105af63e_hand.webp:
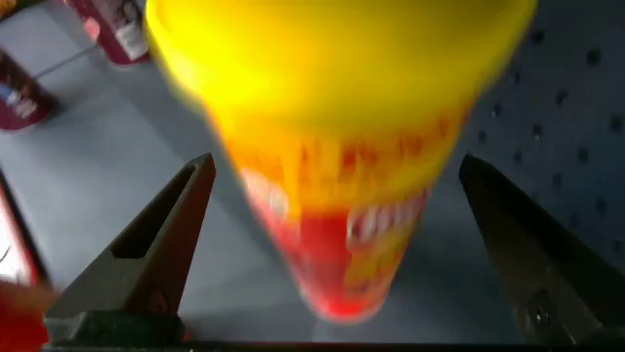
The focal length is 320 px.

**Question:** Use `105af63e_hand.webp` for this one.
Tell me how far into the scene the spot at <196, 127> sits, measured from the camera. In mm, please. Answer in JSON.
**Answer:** {"result_mm": 327}

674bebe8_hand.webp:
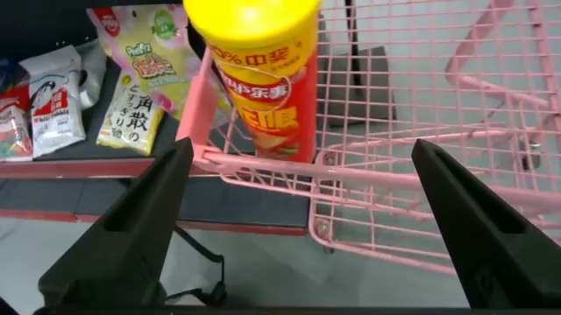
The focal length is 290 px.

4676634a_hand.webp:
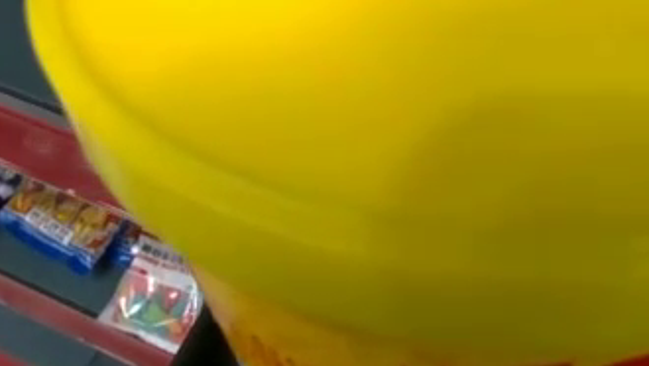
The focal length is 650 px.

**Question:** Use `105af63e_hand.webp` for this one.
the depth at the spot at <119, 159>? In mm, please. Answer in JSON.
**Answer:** {"result_mm": 311}

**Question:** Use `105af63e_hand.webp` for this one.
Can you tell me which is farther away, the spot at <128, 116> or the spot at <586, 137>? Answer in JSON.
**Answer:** {"result": "spot at <128, 116>"}

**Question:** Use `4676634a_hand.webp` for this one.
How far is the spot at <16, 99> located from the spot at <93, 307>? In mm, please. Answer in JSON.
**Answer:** {"result_mm": 433}

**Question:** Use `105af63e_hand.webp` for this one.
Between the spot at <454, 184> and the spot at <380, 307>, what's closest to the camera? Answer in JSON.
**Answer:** {"result": "spot at <380, 307>"}

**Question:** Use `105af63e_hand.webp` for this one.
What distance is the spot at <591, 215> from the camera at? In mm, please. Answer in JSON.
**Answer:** {"result_mm": 197}

